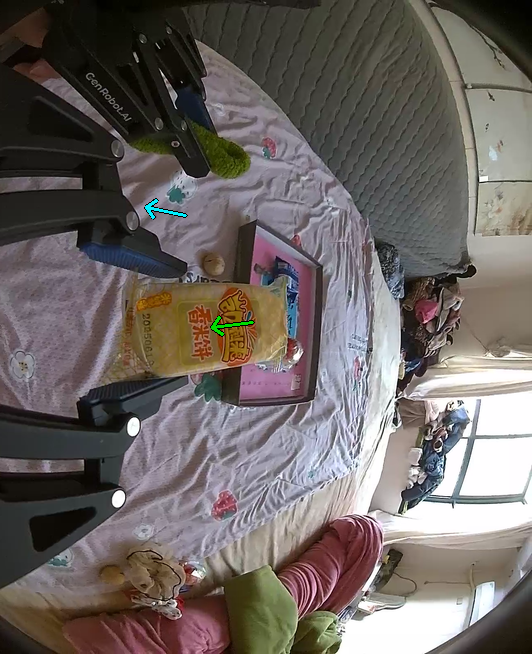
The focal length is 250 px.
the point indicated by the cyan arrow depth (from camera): 28 centimeters
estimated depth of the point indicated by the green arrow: 11 centimeters
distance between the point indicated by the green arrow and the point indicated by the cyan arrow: 25 centimeters
